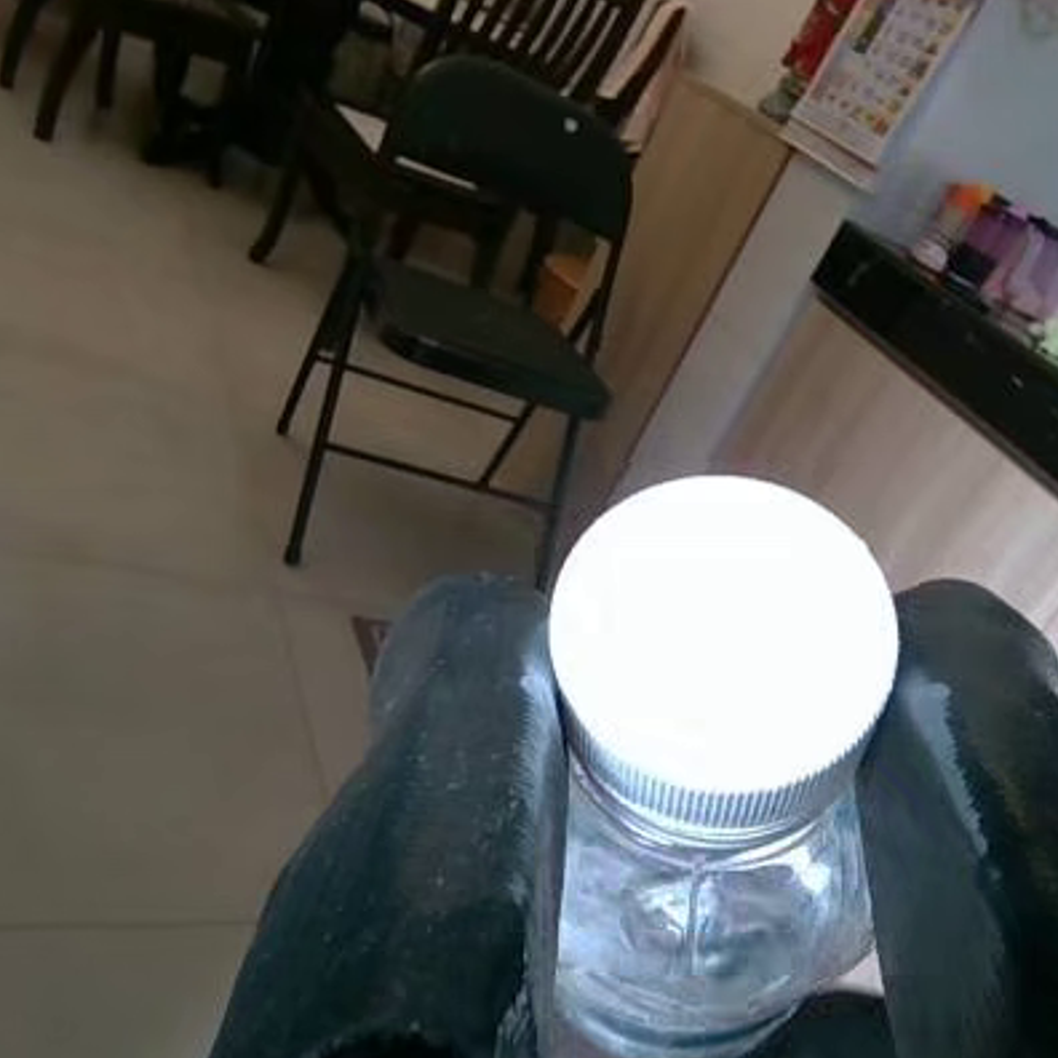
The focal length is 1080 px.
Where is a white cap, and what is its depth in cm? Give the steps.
Position in the image: (722, 629)
Edge pixels: (554, 658), (896, 658)
Apparent size = 896 - 554 = 342 px
Physical size: about 2.6 cm
Depth = focal length * physical size / apparent size = 1080 * 2.6 / 342 = 8.2 cm
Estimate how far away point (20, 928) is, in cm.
95.3
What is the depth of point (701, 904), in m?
0.101
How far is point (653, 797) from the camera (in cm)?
8.3
